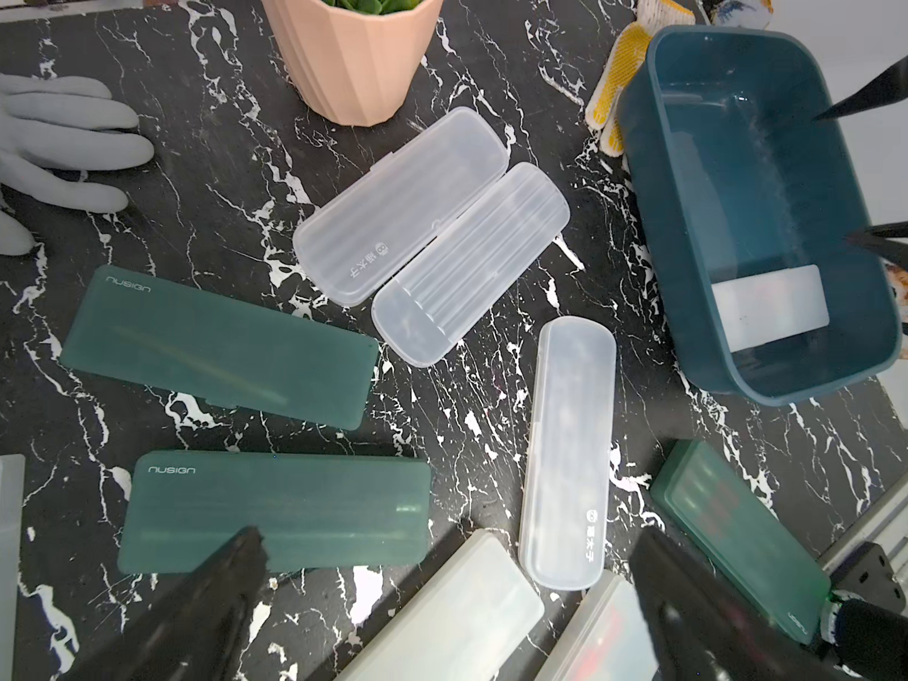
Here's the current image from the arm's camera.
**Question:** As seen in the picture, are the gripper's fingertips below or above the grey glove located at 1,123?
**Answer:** The gripper's fingertips appear below the grey glove located at 1,123 in the picture.

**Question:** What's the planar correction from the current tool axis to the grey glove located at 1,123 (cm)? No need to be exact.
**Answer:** Correction is 30 cm left and 9 cm up.

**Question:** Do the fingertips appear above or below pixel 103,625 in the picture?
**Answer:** In the picture, the fingertips are above pixel 103,625.

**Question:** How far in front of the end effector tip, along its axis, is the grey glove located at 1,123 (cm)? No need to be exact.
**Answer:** It's 22 cm.

